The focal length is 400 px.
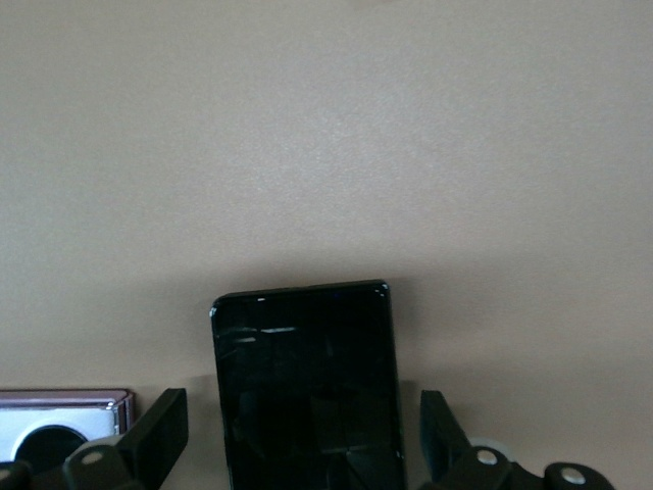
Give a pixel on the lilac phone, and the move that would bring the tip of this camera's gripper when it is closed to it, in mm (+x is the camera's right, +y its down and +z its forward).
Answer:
[56,423], offset (-96, 5, -11)

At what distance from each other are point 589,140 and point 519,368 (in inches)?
3.82

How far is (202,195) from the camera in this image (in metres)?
0.16

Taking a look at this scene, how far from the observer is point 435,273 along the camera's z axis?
162mm

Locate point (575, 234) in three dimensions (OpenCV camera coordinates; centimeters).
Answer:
(10.1, -0.6, 16.0)

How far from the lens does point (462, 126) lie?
0.521 ft

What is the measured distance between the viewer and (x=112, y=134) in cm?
16.2

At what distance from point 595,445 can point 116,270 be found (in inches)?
8.42

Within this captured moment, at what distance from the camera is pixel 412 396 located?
16.5cm

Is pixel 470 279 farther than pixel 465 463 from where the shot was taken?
Yes

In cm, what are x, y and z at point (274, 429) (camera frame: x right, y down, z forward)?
(-1.9, 6.4, 14.0)

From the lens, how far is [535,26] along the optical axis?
0.513ft

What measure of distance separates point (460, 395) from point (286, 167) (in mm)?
119

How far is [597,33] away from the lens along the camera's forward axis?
0.512 ft

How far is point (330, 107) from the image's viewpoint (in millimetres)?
160

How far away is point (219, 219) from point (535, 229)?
0.13 metres

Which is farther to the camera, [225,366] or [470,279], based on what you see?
[470,279]

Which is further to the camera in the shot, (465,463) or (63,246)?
(63,246)

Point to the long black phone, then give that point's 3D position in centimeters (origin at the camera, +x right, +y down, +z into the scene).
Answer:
[307, 383], at (-0.8, 4.7, 14.0)
